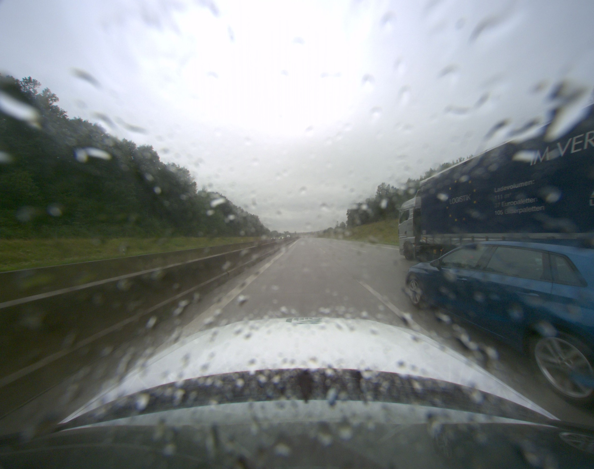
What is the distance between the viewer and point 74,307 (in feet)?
8.80

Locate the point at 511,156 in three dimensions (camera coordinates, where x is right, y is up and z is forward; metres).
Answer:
(5.93, 2.14, 6.25)

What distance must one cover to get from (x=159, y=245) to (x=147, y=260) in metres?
38.0

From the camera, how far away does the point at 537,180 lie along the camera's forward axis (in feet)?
18.2

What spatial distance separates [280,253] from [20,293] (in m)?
14.6

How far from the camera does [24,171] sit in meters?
35.4

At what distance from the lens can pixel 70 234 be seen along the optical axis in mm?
35989

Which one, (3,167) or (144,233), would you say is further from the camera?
(144,233)

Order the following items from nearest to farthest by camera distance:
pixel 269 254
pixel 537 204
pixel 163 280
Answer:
pixel 163 280 < pixel 537 204 < pixel 269 254

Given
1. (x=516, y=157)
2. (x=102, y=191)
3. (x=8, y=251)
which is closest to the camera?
(x=516, y=157)

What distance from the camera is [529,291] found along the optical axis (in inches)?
90.5

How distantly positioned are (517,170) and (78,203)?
57.7 m

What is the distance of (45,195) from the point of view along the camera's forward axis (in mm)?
38080

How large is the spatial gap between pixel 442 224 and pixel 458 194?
4.67 feet

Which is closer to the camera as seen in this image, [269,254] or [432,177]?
[432,177]

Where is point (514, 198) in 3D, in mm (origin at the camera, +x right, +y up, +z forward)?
(5897, 938, 6150)

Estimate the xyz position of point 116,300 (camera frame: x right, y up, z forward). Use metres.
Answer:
(-2.70, -0.98, 3.26)

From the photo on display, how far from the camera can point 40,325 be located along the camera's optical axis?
7.42 feet

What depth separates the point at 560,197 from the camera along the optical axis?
506 cm

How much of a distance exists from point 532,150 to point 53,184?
207 ft

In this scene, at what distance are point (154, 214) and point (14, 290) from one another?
7546 cm

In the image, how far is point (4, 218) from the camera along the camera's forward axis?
2943 centimetres

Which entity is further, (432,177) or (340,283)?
(432,177)
